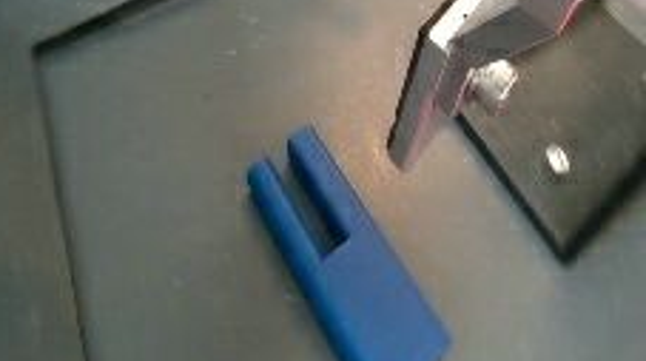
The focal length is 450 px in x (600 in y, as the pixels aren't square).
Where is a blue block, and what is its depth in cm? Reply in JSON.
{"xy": [368, 308], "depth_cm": 18.4}
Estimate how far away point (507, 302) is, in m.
0.199
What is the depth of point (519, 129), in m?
0.233
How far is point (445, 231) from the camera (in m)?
0.215
